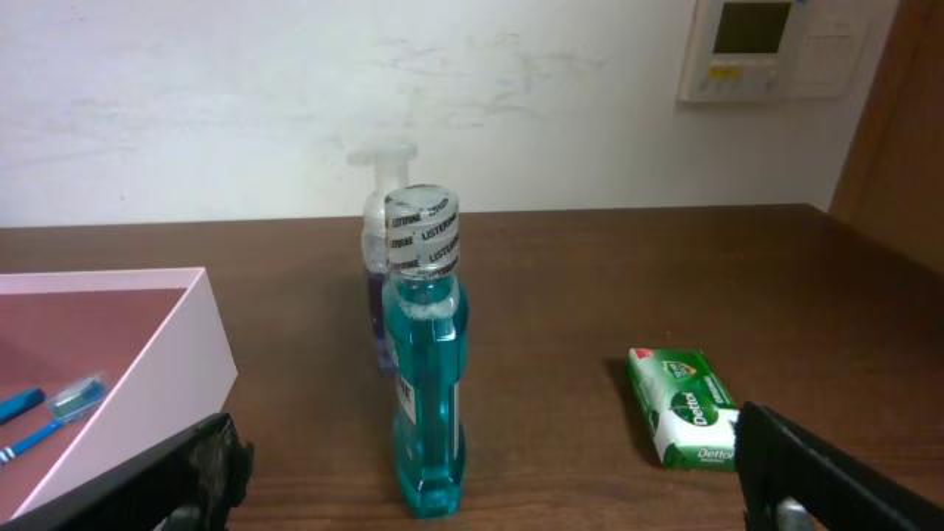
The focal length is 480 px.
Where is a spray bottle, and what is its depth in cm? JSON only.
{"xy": [388, 155], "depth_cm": 58.8}
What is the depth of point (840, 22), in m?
0.574
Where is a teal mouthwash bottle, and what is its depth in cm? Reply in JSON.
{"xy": [424, 292], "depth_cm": 20.4}
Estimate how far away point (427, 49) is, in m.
0.541
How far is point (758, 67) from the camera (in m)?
0.588
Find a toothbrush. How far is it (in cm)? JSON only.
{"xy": [77, 400], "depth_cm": 31.5}
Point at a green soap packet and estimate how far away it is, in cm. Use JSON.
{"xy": [689, 407], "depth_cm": 29.1}
